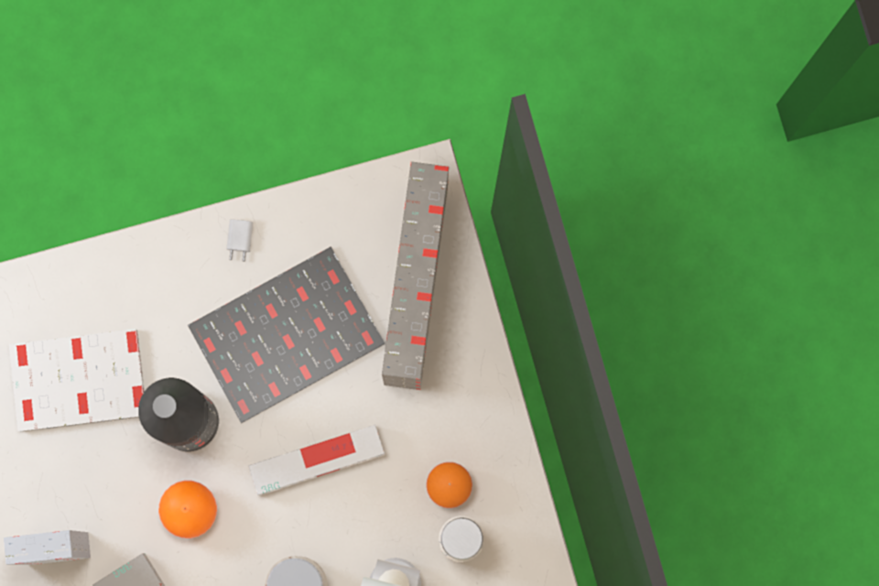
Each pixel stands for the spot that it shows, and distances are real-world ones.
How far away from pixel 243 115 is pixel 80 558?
1.261m

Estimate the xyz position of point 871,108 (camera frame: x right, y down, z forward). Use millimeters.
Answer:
(779, -333, 4196)

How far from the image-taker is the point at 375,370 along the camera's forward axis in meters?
3.346

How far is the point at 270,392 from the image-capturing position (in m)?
3.332

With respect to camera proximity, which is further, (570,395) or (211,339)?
(570,395)

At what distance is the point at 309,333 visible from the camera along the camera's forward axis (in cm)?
334.2

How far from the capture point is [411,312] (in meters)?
3.164

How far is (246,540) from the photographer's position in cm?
331.6

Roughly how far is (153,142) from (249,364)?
3.570 ft

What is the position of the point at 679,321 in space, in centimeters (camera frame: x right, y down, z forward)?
(44.3, 5.3, 428.8)

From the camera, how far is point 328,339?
334.1cm

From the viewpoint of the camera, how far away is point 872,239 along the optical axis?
4308 mm

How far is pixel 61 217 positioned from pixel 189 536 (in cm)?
119.7

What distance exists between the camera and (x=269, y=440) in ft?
10.936

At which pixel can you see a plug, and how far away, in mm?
(239, 237), 3349 mm

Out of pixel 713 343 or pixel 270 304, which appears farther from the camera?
pixel 713 343

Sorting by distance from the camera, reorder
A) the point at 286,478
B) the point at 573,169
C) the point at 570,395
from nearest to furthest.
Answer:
the point at 286,478, the point at 570,395, the point at 573,169

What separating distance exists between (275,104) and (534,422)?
762 mm
